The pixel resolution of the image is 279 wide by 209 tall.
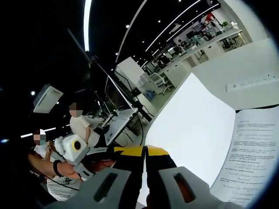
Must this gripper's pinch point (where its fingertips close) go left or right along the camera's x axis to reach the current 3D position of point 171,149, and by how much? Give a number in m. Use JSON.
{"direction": "right", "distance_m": 0.091}

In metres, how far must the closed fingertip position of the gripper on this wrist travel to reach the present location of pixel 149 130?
0.38

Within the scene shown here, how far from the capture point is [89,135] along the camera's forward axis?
4.442 feet

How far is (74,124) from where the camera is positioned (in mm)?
1293

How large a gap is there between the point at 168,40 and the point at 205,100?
5.87 meters

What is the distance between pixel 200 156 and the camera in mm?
172

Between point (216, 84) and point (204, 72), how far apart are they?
0.27m

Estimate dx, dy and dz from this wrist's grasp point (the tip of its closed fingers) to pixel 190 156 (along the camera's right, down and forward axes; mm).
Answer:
(124, 73, 74)

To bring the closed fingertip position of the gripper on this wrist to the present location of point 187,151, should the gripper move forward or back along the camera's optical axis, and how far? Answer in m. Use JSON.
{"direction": "forward", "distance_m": 0.095}

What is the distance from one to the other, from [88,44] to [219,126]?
7.946 ft

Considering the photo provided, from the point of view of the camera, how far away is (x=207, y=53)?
1.42 metres

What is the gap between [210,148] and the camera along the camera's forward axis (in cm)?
16.6

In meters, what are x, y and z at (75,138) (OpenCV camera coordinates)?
(-0.162, 0.076, 0.167)

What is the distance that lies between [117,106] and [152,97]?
133.91 inches

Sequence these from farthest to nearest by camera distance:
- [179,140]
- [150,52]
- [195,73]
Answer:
[150,52]
[195,73]
[179,140]

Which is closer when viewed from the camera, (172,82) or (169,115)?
(169,115)

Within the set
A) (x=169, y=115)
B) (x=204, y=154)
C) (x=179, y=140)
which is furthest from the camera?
(x=169, y=115)

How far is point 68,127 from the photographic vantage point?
4.13m

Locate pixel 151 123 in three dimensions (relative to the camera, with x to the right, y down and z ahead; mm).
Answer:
(52, 103, 567)

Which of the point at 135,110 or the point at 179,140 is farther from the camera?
the point at 135,110

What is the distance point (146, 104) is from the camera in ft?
6.48

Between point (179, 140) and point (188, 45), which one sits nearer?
point (179, 140)

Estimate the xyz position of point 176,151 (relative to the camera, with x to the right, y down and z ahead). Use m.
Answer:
(0.103, 0.143, 0.252)

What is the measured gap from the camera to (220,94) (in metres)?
0.27

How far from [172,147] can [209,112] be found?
179 millimetres

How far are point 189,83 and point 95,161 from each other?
0.72 meters

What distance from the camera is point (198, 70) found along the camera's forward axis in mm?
657
